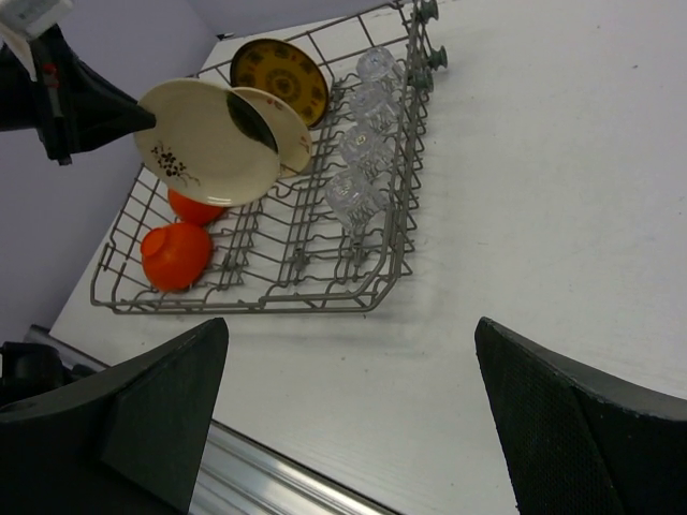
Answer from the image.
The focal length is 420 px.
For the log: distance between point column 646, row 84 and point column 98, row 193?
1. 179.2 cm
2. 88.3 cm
2.
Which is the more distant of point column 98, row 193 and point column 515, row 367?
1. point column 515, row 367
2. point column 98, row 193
2.
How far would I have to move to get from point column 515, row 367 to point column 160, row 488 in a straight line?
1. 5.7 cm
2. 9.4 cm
2.
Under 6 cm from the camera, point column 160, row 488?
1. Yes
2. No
2.
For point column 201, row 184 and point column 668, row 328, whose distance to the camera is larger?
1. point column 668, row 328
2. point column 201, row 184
2.
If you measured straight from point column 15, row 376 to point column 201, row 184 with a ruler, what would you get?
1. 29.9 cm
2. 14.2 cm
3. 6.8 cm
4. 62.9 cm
1.
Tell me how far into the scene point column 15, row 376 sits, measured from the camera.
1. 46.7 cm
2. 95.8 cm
1.
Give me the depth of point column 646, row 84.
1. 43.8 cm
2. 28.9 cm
1.
